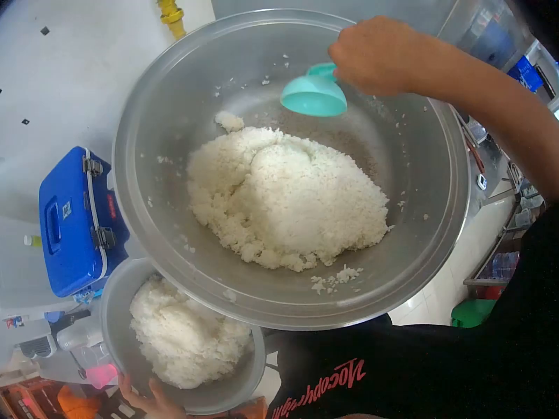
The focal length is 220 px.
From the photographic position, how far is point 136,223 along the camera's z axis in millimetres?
196

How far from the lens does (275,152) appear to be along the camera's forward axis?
31.9 centimetres

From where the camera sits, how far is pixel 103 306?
0.30 m

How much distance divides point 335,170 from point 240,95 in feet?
0.90

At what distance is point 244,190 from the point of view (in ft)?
1.10

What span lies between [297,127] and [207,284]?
37.5 centimetres

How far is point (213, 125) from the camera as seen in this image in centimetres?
42.4

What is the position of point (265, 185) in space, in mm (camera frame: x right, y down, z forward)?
(-22, -37, 327)

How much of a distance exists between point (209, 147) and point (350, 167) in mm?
239

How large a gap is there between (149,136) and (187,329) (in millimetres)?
335

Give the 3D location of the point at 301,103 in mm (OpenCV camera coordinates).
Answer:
(35, -156, 288)

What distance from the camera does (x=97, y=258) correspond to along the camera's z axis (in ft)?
0.93

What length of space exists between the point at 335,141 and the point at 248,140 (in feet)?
0.67

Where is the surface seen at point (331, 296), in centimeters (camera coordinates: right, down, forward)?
(5.6, 9.0, 20.8)

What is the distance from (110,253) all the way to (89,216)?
0.09m

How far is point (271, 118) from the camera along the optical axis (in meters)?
0.45

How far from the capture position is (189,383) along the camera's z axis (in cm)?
32.4

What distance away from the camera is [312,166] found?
32.1cm
